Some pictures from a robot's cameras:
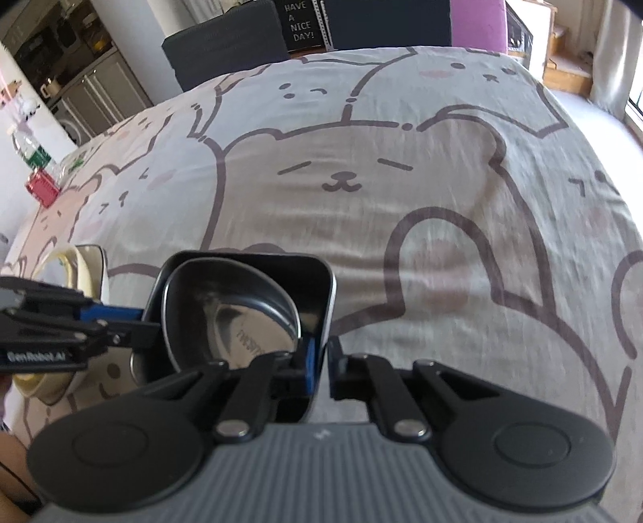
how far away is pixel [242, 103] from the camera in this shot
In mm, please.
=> Pixel [242, 103] sits about 411 millimeters away.
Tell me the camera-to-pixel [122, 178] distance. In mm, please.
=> It's roughly 399 millimeters from the lens.
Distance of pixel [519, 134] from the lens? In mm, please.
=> Around 258 millimeters.
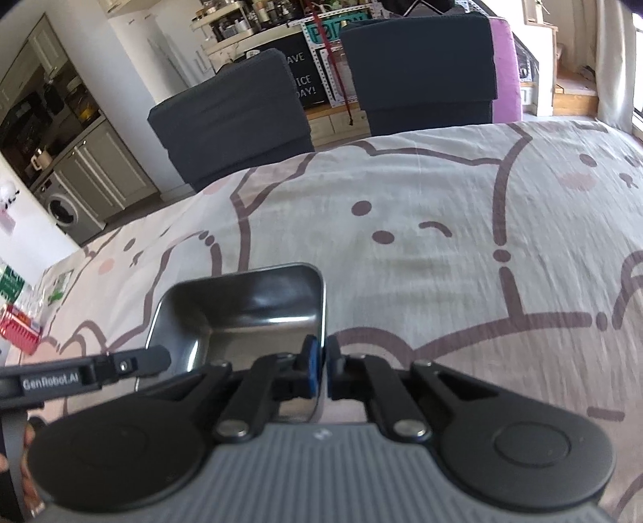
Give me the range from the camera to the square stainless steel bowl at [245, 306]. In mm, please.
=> About 202 millimeters.
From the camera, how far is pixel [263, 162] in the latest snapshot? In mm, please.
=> It's about 779 millimeters away.
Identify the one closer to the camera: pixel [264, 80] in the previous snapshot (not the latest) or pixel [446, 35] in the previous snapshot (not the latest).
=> The closer one is pixel [264, 80] in the previous snapshot (not the latest).
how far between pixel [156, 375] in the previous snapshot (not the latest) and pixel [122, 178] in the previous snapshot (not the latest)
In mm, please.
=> That's roughly 389 millimeters.
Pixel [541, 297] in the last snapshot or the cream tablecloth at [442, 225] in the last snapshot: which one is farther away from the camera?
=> That's the cream tablecloth at [442, 225] in the last snapshot.
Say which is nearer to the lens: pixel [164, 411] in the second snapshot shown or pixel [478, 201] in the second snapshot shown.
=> Pixel [164, 411] in the second snapshot shown is the nearer one.
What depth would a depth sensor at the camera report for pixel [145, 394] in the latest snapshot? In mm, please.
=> Close to 67 millimeters.
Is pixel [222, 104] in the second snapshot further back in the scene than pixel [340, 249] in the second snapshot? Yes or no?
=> Yes.
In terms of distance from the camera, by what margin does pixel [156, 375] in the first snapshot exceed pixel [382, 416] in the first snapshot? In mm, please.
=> About 108 millimeters.
